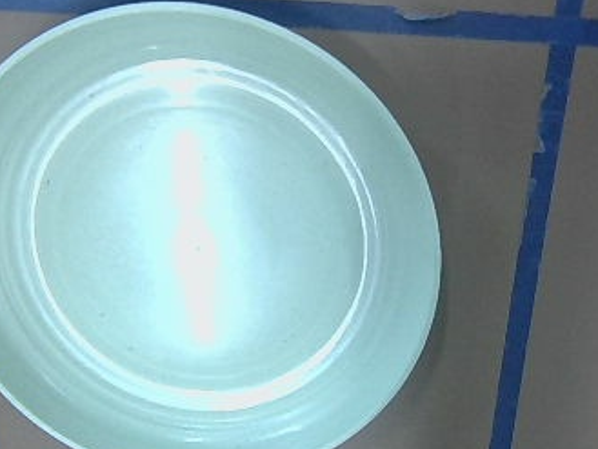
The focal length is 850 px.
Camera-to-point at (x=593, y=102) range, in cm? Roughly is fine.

approx. 32 centimeters

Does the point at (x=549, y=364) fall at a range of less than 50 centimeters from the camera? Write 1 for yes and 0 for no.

1

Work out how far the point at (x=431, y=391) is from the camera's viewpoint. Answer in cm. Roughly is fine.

approx. 37 centimeters

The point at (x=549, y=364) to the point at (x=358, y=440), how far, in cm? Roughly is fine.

approx. 9 centimeters

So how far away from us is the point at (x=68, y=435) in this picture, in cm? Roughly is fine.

approx. 36 centimeters

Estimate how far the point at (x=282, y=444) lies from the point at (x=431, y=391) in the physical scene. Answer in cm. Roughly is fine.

approx. 7 centimeters

